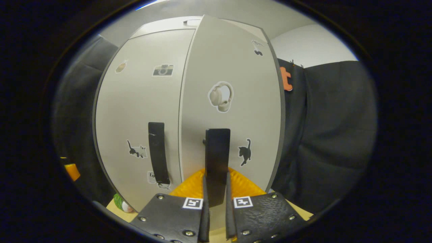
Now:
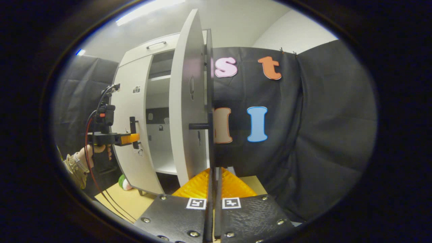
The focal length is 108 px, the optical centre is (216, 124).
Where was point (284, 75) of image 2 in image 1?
[294, 87]
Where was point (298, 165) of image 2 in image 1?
[299, 170]
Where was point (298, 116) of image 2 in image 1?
[302, 126]
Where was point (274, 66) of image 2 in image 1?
[287, 77]
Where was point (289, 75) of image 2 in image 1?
[298, 88]
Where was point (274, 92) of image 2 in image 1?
[286, 102]
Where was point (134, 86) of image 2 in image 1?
[160, 62]
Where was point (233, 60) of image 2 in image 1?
hidden
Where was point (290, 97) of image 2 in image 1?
[298, 108]
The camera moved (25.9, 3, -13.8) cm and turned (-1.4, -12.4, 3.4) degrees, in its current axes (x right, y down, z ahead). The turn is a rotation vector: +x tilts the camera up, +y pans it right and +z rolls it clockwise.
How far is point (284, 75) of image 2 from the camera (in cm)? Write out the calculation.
In image 1: (294, 87)
Lens distortion: too large to triangulate
Depth by eye: about 72.1 cm
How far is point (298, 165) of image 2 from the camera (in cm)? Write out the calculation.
In image 1: (299, 170)
Lens distortion: too large to triangulate
Depth by eye: about 69.8 cm
